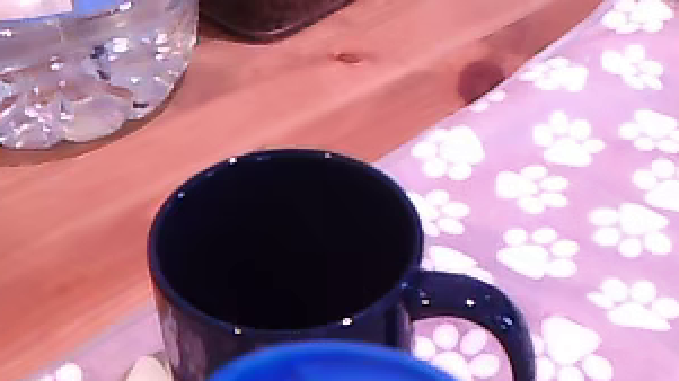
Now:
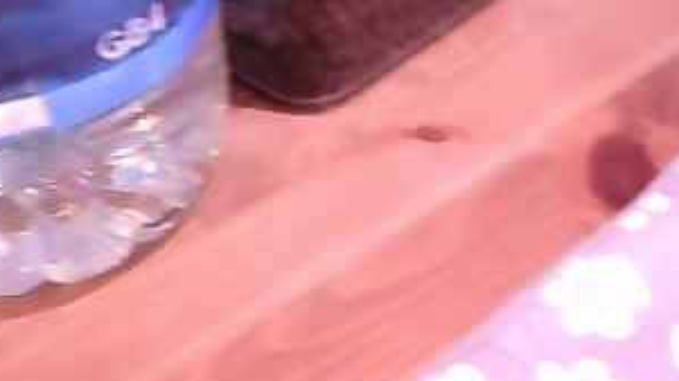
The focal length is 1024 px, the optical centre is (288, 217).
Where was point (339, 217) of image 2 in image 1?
[275, 107]
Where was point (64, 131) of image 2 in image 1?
[82, 18]
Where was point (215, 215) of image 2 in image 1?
[186, 105]
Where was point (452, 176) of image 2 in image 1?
[359, 84]
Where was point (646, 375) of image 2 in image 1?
[474, 199]
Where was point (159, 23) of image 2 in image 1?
out of view
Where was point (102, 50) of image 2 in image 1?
out of view
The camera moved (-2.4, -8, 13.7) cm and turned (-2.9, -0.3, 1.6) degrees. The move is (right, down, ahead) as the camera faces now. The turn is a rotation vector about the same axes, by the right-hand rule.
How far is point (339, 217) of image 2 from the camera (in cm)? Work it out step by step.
Same point in image 1: (275, 107)
Lens distortion: small
Without the rotation = (275, 107) rotated by (2.9, 0.3, -1.6) degrees = (276, 55)
Parallax in y = 55 - 217 = -162 px
Pixels from centre = 55 - 217 = -162 px
Depth = (focal length · move down - pixels from centre · move ahead) / parallax = (1024 · (-8) - (-162) · 13.7) / (-162) = (-8192 - (-2219.4)) / (-162) = -5972.6 / (-162) = 36.9 cm
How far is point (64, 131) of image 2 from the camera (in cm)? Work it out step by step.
Same point in image 1: (82, 18)
Lens distortion: small
Without the rotation = (82, 18) rotated by (2.9, 0.3, -1.6) degrees = (79, -30)
Parallax in y = -30 - 131 = -161 px
Pixels from centre = -30 - 217 = -247 px
Depth = (focal length · move down - pixels from centre · move ahead) / parallax = (1024 · (-8) - (-247) · 13.7) / (-161) = (-8192 - (-3383.9)) / (-161) = -4808.1 / (-161) = 29.9 cm
